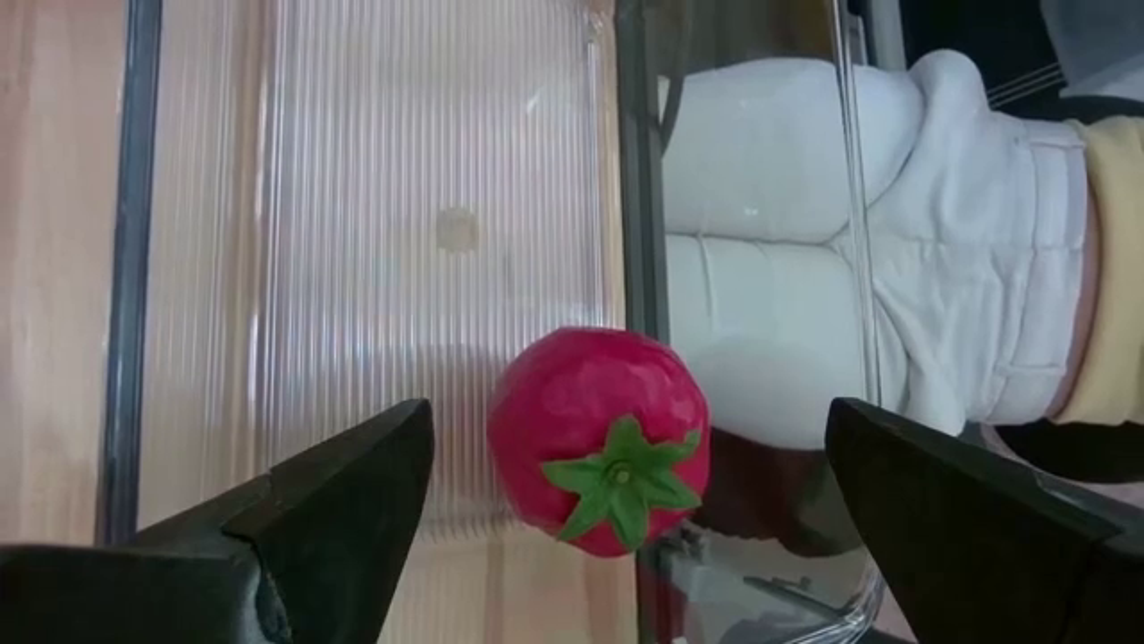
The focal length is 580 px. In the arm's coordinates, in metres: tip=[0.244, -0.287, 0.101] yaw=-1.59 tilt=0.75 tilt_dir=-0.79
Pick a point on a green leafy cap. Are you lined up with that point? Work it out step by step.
Green leafy cap: pixel (626, 482)
Where the gripper would land, going straight down: (531, 427)
Gap right in the image ≈ 0.022 m
Gap up in the image ≈ -0.014 m
Image right, in the arm's axes = (cos(yaw), sin(yaw)) = (cos(-1.59), sin(-1.59)) = (-0.019, -1.000)
Image up, in the arm's axes = (-sin(yaw), cos(yaw)) = (1.000, -0.019)
Move = gap right × image right + gap up × image up = 0.022 × (-0.019, -1.000) + (-0.014) × (1.000, -0.019) = (-0.014, -0.022) m
Goal = tip + move = (0.244, -0.287) + (-0.014, -0.022) = (0.230, -0.309) m
Distance to move = √((-0.014)² + (-0.022)²) = 0.026 m
Lined up (within 0.02 m)? 0.026 ≥ 0.02, so no
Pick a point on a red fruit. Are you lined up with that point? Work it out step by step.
Red fruit: pixel (597, 417)
Where the gripper would land, going straight down: (531, 427)
Gap right in the image ≈ 0.014 m
Gap up in the image ≈ 0.003 m
Image right, in the arm's axes = (cos(yaw), sin(yaw)) = (cos(-1.59), sin(-1.59)) = (-0.019, -1.000)
Image up, in the arm's axes = (-sin(yaw), cos(yaw)) = (1.000, -0.019)
Move = gap right × image right + gap up × image up = 0.014 × (-0.019, -1.000) + 0.003 × (1.000, -0.019) = (0.003, -0.014) m
Goal = tip + move = (0.244, -0.287) + (0.003, -0.014) = (0.247, -0.301) m
Distance to move = √(0.003² + (-0.014)²) = 0.014 m
Lined up (within 0.02 m)? 0.014 < 0.02, so yes
